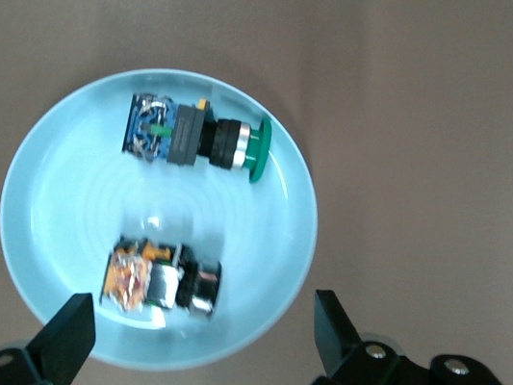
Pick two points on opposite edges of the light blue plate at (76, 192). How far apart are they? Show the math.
True size: about 18.6 cm
Opposite edges: (31, 130), (288, 306)
Apparent size = sqrt((288 - 31)^2 + (306 - 130)^2) = 311 px
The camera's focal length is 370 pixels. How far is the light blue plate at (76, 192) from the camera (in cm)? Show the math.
Distance from the camera = focal length * true size / apparent size = 370 * 18.6 / 311 = 22.1 cm
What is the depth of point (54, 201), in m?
0.228
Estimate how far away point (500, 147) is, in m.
0.250
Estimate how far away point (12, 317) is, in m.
0.241
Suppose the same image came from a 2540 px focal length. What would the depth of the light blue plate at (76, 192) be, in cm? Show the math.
Distance from the camera = focal length * true size / apparent size = 2540 * 18.6 / 311 = 151.9 cm
